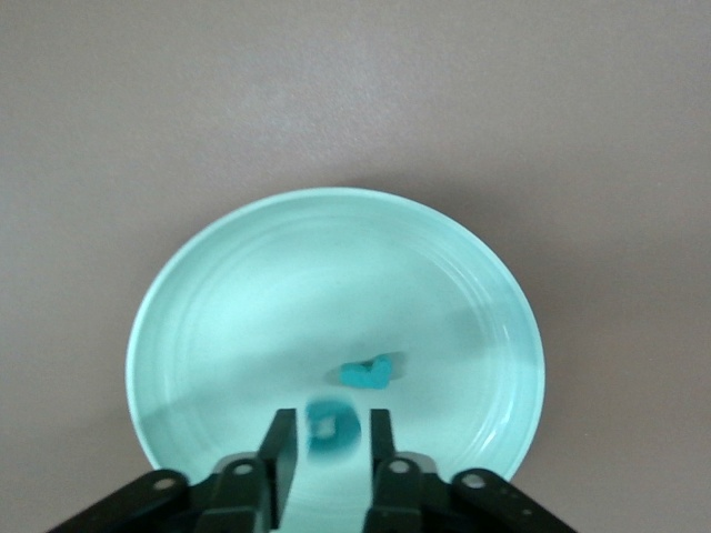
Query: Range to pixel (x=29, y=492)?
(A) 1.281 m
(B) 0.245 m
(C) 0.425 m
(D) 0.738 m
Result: B
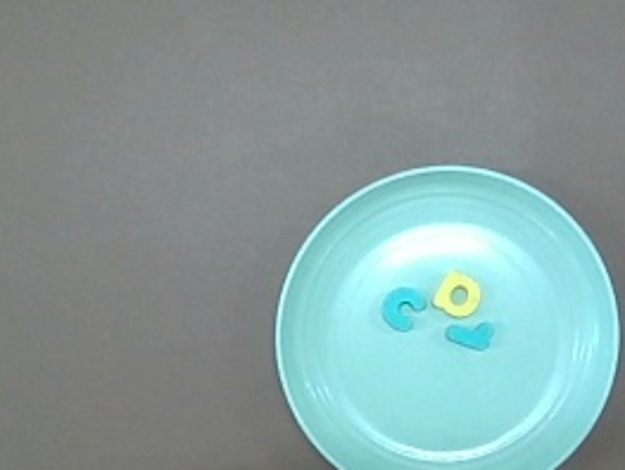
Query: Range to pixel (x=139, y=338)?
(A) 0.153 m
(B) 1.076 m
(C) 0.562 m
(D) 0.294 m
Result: C
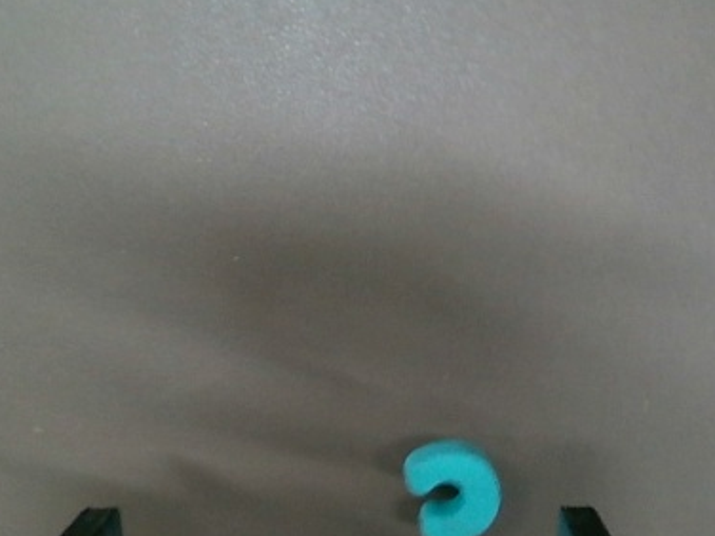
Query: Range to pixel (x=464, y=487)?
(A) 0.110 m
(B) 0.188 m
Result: B
